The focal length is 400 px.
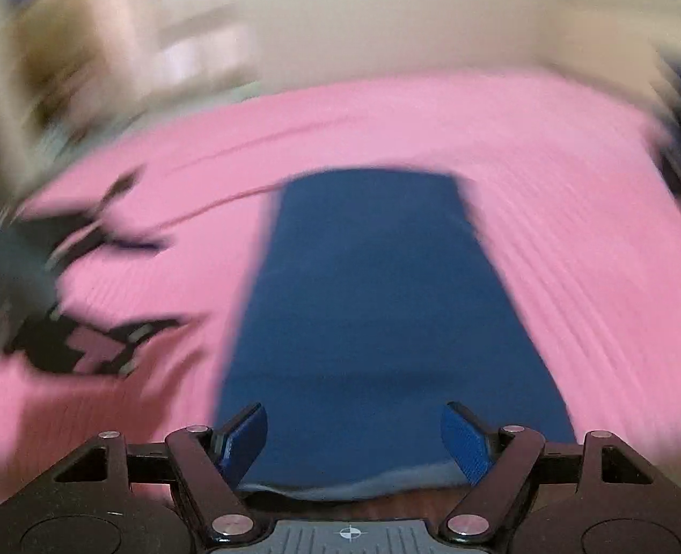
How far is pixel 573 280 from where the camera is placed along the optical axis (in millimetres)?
299

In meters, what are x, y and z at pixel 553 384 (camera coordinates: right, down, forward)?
(0.137, 0.067, 0.223)

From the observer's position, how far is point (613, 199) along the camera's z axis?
15.78 inches

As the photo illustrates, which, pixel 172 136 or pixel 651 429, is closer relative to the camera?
pixel 651 429

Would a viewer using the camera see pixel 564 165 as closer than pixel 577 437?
No

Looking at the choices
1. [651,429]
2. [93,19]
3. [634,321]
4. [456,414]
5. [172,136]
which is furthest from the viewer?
[93,19]

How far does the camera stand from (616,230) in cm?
34.9

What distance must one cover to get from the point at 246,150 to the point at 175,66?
153.9 centimetres

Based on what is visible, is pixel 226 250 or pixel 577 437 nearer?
pixel 577 437

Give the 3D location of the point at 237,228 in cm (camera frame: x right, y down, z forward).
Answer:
(-13.3, -6.4, 50.4)

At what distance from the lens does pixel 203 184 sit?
26.19 inches

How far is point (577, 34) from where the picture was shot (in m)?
1.098

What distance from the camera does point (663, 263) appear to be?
0.296 metres

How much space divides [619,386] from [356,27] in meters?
1.418

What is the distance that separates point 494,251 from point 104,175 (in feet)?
3.465

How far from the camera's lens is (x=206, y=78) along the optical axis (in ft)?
6.135

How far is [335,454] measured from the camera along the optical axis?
0.682 ft

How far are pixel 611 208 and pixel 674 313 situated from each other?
18.2 centimetres

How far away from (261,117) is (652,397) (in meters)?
1.062

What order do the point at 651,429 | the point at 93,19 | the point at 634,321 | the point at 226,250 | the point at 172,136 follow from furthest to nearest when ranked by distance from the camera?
the point at 93,19
the point at 172,136
the point at 226,250
the point at 634,321
the point at 651,429

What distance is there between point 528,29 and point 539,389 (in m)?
1.467

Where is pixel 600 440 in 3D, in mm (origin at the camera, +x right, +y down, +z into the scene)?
(64, 39, 76)

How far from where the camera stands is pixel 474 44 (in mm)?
1224
